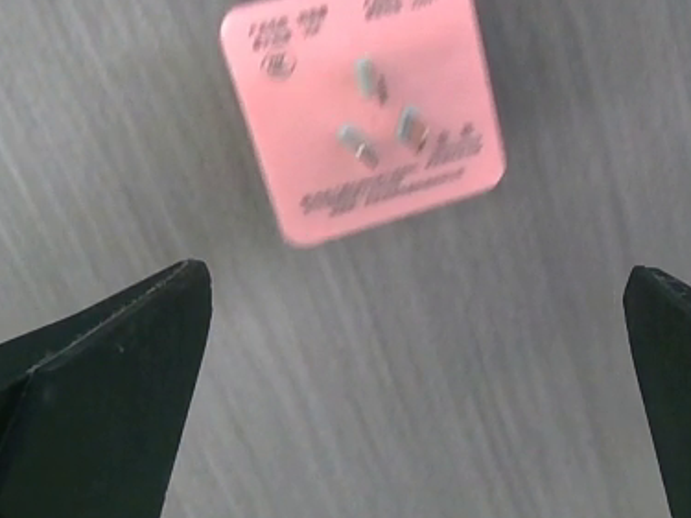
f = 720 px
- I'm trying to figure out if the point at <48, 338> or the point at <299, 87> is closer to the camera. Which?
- It looks like the point at <48, 338> is nearer.
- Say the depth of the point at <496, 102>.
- Somewhere near 0.237 m.
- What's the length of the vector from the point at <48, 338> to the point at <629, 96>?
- Approximately 0.208 m.
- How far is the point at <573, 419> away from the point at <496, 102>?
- Roughly 0.130 m.
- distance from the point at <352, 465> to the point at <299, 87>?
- Around 0.157 m, point to point.
